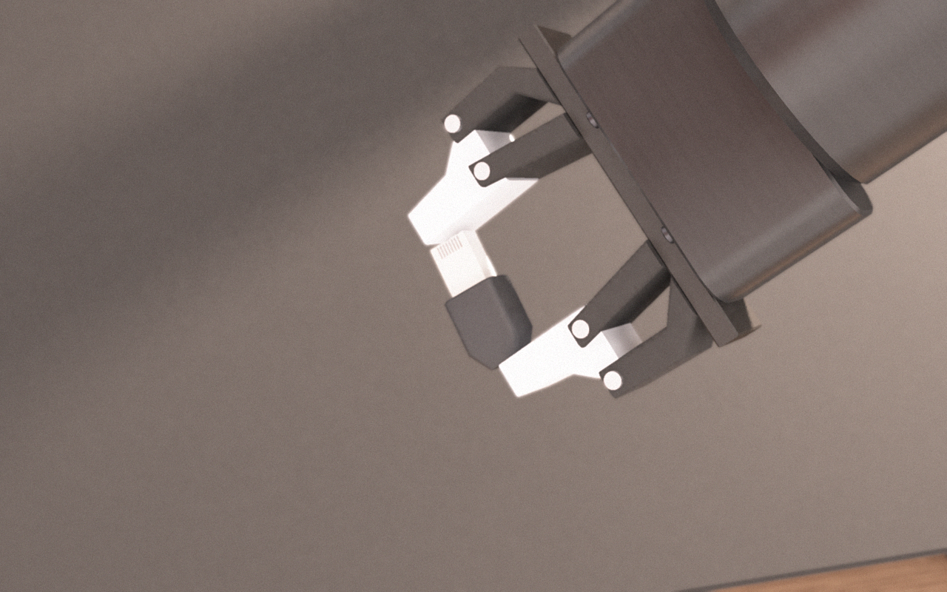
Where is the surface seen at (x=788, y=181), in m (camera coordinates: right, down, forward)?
(0.071, -0.026, 0.263)

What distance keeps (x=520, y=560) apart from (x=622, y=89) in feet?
0.822

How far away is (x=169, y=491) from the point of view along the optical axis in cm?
48.2

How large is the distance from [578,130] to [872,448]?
265 mm

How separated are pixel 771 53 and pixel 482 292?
103 millimetres

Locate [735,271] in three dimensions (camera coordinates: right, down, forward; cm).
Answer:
(6.1, -0.6, 27.2)

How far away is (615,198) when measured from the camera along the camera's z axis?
52.0 centimetres

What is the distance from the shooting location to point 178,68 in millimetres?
538

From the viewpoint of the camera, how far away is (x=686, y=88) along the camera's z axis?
27.2 cm

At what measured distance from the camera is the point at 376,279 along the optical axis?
1.670 ft

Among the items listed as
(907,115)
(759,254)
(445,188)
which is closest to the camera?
(907,115)

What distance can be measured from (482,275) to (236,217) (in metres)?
0.230

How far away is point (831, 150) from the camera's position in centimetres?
25.2

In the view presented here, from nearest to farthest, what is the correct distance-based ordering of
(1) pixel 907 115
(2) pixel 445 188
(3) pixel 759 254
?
(1) pixel 907 115, (3) pixel 759 254, (2) pixel 445 188

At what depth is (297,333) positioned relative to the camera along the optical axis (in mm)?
502

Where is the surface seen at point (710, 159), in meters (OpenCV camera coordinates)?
(0.055, -0.032, 0.271)

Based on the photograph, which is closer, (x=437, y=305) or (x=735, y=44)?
(x=735, y=44)

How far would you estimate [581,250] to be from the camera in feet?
1.684

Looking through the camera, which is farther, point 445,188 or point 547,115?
point 547,115

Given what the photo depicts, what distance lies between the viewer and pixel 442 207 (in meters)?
0.311

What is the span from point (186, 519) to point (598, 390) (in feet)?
0.586

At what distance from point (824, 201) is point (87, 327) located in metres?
0.345
